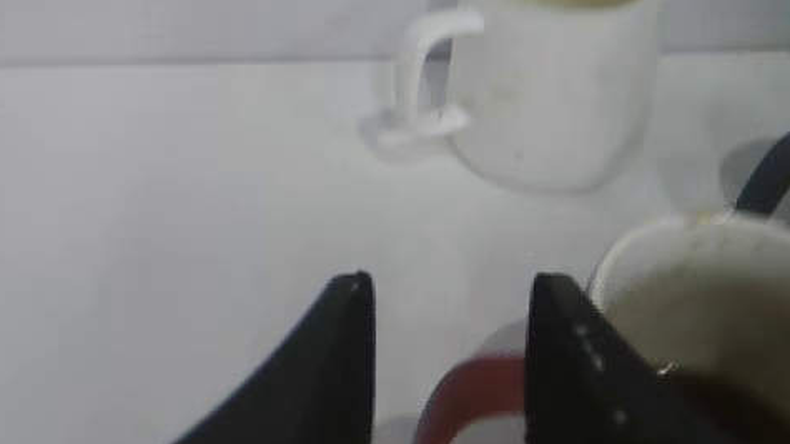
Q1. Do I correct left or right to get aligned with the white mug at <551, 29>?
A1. right

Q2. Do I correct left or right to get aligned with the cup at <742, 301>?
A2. right

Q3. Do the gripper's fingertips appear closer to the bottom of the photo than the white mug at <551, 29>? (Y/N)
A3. Y

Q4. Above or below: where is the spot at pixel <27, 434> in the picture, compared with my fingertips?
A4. below

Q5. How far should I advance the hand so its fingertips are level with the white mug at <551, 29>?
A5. about 197 millimeters

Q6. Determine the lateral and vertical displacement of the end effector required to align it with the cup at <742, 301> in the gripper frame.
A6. 83 millimeters right, then 53 millimeters down

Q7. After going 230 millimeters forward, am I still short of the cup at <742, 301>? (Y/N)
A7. N

